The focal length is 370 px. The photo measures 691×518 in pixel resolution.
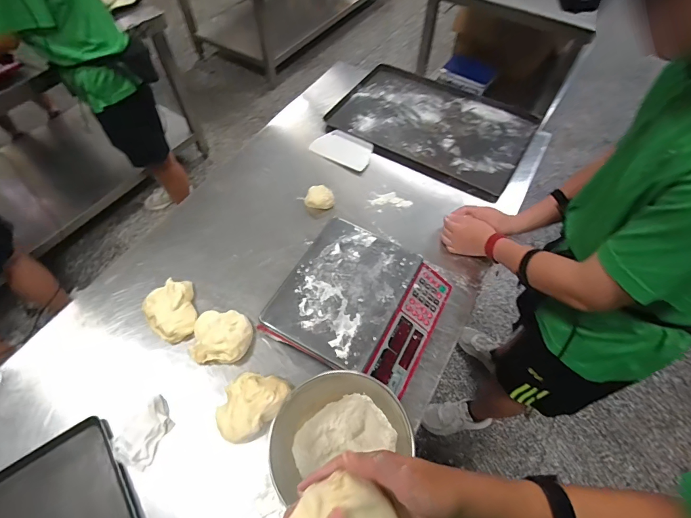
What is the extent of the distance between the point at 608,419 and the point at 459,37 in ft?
6.541

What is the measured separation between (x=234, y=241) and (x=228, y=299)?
157 millimetres

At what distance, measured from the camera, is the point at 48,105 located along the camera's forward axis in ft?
6.726

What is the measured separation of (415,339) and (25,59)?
150.7 cm

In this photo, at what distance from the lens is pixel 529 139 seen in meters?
1.076

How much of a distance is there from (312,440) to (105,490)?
1.191ft

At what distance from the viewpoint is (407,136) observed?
3.643 ft

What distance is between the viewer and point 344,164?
1058 mm

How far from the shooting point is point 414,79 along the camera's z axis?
123.6 centimetres

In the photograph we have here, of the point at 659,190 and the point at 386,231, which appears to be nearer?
the point at 659,190

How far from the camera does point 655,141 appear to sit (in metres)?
0.508

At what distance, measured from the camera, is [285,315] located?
2.337 feet

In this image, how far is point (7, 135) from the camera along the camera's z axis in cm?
196.0

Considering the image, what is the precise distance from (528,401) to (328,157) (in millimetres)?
849

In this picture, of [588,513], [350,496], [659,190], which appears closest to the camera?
[350,496]

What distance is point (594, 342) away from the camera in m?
0.722

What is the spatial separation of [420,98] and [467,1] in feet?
3.699

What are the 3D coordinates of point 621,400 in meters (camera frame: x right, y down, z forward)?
(1.055, 0.540, 1.418)

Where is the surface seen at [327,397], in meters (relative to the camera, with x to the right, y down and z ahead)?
(-0.034, 0.263, 0.703)

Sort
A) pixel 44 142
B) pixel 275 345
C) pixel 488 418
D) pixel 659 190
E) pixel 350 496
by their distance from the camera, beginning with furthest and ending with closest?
pixel 44 142, pixel 488 418, pixel 275 345, pixel 659 190, pixel 350 496

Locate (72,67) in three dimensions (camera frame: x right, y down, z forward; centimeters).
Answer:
(-84.0, -59.1, 114.3)

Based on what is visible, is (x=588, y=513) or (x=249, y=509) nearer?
(x=588, y=513)

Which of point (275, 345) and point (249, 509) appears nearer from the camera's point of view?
point (249, 509)
